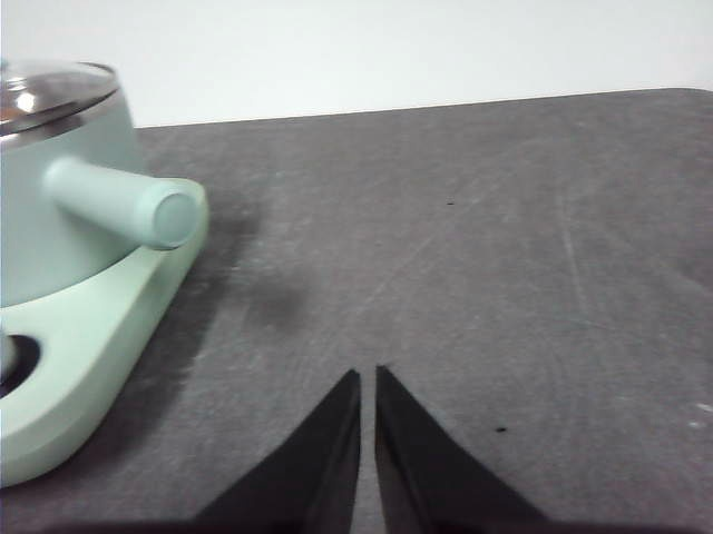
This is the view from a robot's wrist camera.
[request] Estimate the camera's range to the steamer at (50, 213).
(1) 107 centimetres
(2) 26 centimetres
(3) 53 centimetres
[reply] 2
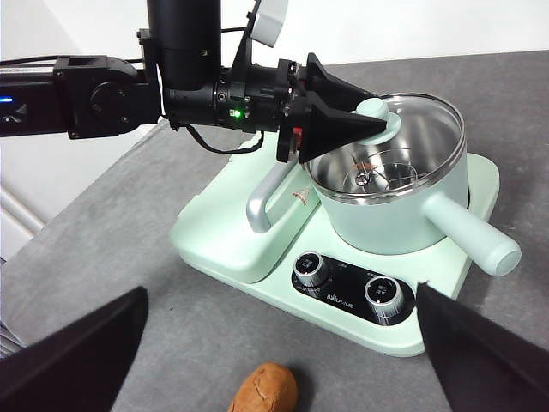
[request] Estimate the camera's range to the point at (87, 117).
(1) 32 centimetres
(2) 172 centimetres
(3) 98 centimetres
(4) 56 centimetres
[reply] 1
